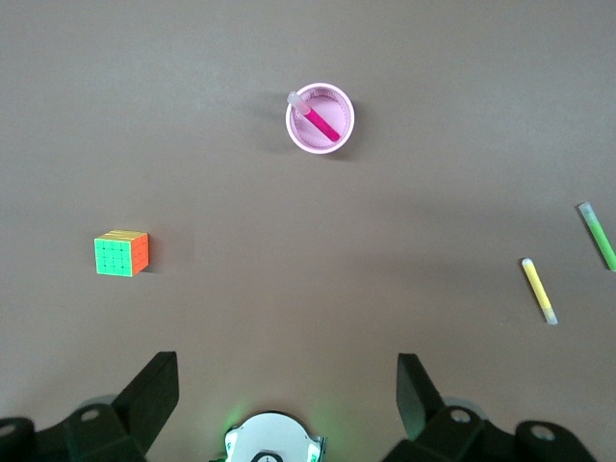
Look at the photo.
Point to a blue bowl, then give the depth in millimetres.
I can't find the blue bowl in this picture.
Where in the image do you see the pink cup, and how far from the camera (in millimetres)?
<321, 117>, 514 mm
